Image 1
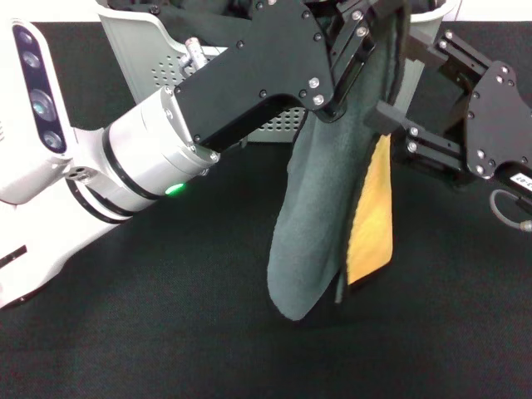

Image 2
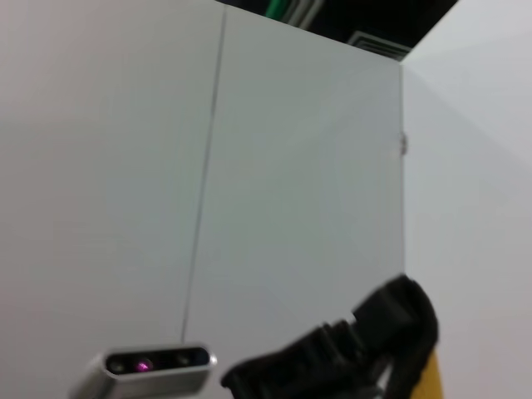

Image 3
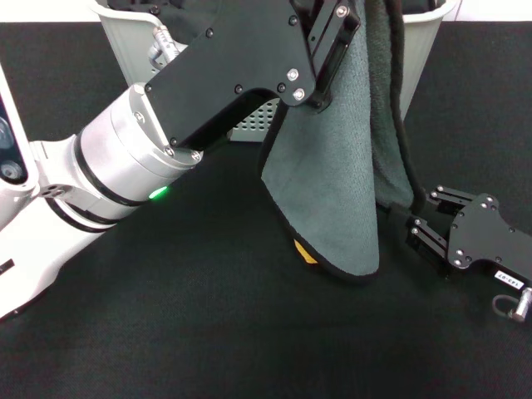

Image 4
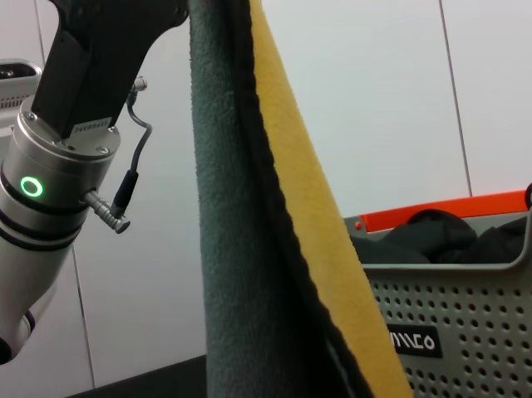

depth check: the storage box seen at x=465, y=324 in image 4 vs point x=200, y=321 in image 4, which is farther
Point x=200, y=321 in image 4
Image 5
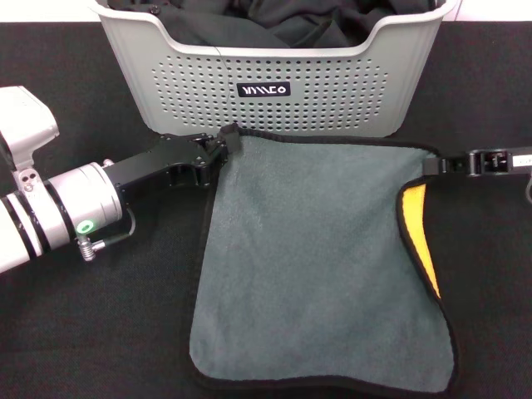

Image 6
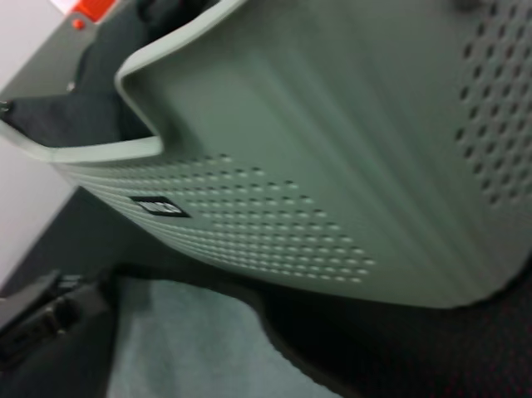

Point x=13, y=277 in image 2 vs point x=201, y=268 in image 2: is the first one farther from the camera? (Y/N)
N
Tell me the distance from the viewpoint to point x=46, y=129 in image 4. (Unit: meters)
0.284 m
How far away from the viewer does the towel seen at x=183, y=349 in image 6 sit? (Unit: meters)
0.379 m
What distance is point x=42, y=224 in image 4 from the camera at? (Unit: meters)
0.310 m
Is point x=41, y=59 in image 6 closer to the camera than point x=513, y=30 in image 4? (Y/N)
Y
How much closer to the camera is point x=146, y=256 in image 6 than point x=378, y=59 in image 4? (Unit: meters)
0.249 m
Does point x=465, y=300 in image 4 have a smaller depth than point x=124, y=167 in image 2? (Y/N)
Y
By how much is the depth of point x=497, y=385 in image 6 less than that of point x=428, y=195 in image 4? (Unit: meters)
0.468 m
